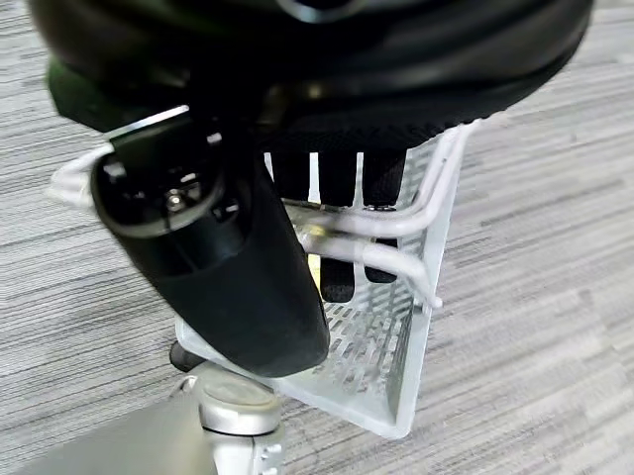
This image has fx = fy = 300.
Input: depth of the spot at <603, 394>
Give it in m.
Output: 0.620 m
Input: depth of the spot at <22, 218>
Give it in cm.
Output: 57.0 cm
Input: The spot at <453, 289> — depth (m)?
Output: 0.632 m
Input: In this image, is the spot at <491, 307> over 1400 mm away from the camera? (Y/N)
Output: N
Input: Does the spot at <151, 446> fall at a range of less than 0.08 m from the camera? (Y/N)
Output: N
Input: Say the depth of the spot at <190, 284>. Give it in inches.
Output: 2.0 in
